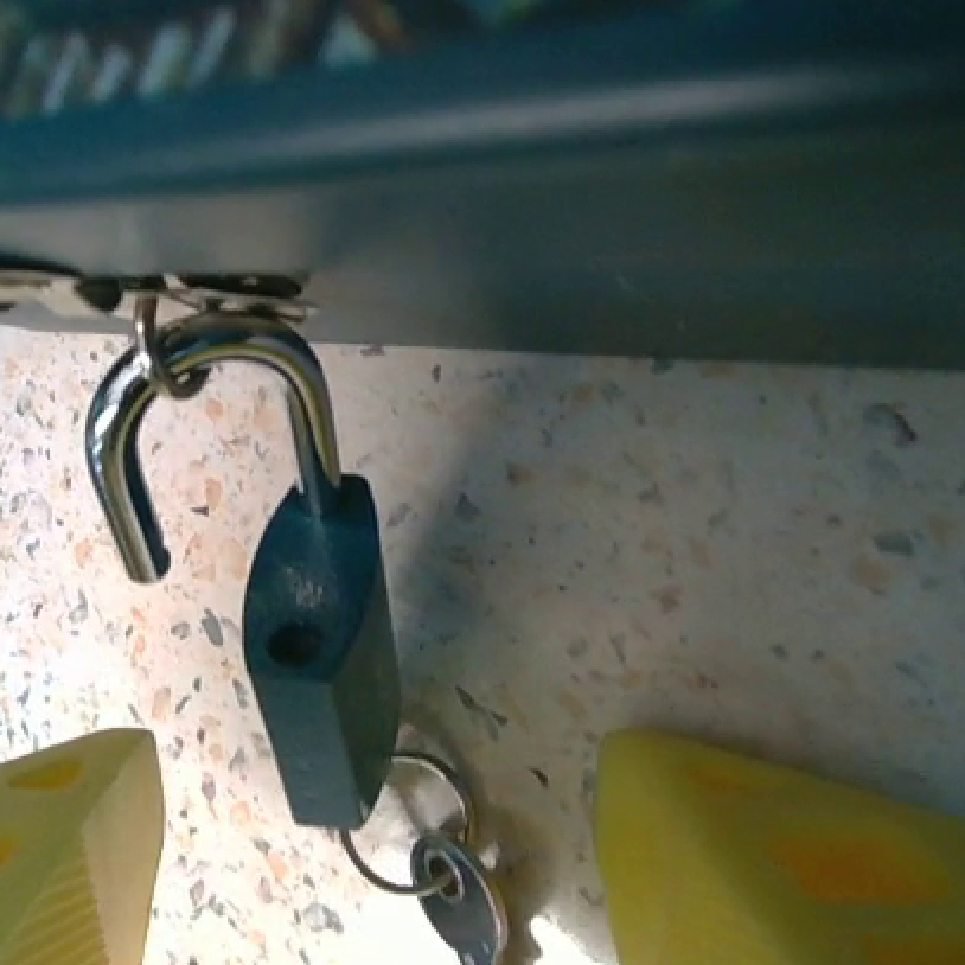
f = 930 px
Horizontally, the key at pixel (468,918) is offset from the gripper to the right.
